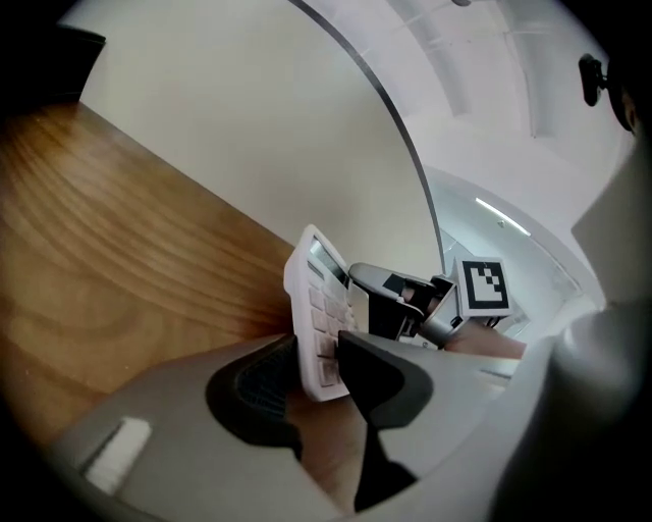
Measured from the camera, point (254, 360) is 7 centimeters away.
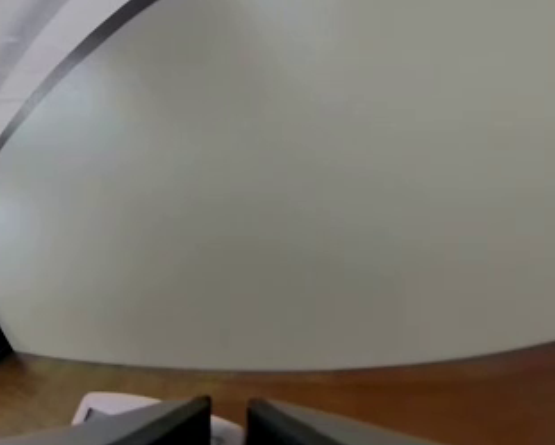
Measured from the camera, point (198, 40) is 13 centimeters away.
